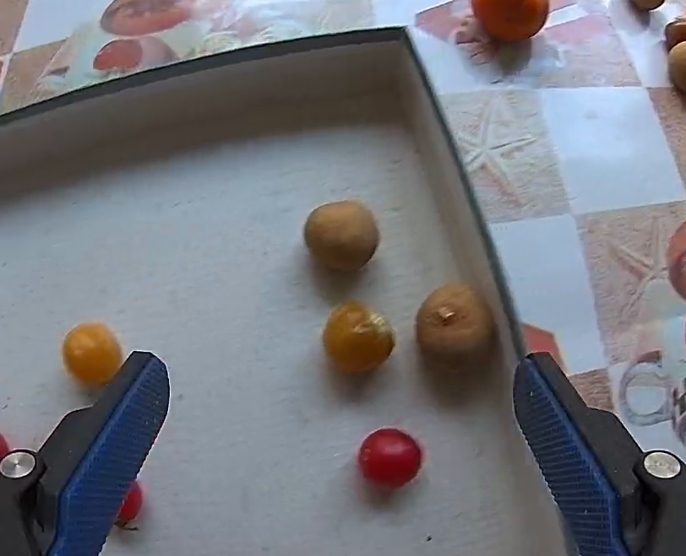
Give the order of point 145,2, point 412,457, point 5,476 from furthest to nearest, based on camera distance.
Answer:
point 145,2 > point 412,457 > point 5,476

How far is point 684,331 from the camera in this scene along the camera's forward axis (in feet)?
0.610

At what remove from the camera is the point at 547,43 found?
0.738 feet

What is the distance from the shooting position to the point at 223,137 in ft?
0.671

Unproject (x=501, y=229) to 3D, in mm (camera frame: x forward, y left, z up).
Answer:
(198, -62, 18)

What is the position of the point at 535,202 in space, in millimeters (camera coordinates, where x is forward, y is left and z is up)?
(201, -79, 30)

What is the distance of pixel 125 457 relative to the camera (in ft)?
0.300

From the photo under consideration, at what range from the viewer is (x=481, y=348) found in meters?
0.161

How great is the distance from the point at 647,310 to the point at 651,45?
0.150 meters

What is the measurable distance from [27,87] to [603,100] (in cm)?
28.7

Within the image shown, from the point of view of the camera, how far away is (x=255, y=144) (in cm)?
20.4

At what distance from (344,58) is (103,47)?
0.129 metres

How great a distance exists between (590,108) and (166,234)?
0.641ft

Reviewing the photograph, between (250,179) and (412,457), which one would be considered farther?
(250,179)

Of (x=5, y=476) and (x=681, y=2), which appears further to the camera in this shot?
(x=681, y=2)

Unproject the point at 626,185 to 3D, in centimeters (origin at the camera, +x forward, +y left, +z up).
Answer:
(20.4, -12.6, 3.8)

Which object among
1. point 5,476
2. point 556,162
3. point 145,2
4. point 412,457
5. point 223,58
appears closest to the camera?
point 5,476

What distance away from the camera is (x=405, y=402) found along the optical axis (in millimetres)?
177

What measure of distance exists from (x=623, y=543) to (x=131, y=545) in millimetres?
161

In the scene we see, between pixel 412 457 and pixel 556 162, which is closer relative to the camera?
pixel 412 457

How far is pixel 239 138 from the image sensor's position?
205mm

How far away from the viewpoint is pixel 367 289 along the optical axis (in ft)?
0.617

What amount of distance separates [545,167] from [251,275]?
0.129m
